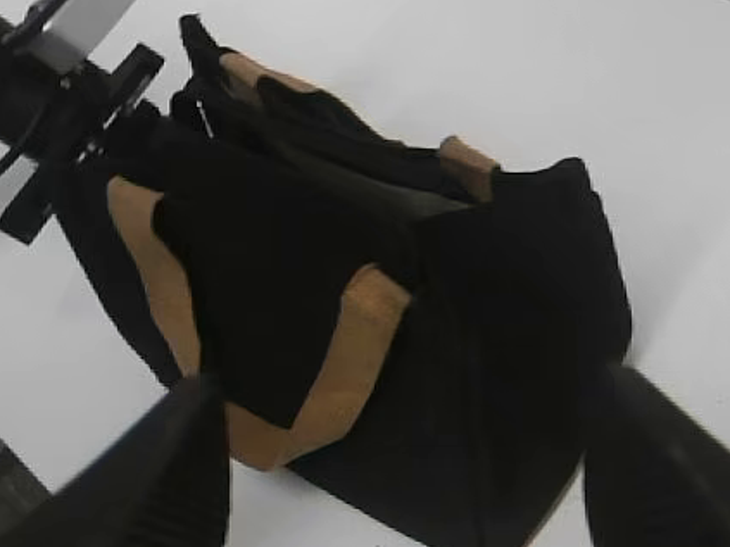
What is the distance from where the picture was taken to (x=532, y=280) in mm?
341

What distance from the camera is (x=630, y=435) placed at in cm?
9.9

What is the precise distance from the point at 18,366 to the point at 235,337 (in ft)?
0.73

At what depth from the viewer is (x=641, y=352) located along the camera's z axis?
0.48 m

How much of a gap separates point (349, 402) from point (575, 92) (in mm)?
309

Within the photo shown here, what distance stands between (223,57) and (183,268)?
9.9cm

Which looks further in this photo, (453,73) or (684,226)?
(453,73)

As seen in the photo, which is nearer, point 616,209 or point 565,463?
point 565,463

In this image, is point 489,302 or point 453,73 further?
point 453,73

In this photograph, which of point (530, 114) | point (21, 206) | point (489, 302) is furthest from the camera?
point (530, 114)

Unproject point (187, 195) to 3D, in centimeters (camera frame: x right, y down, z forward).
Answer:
(-7.6, -3.3, 36.7)

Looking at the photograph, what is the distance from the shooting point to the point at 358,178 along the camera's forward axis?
0.36 m

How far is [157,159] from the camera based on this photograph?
1.234 feet

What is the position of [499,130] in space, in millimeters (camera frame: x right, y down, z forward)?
(93, -99, 579)

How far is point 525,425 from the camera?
0.37 meters

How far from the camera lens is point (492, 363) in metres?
0.32

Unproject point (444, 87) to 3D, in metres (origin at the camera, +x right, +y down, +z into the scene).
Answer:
(0.058, -0.135, 0.610)

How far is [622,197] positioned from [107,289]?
31.3 cm

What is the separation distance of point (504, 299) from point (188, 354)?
0.584 ft

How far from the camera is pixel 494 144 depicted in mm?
574

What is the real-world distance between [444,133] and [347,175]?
246 millimetres

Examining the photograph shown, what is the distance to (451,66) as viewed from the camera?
619 millimetres

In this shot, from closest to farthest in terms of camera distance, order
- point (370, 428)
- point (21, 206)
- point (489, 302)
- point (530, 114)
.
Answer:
point (489, 302)
point (370, 428)
point (21, 206)
point (530, 114)
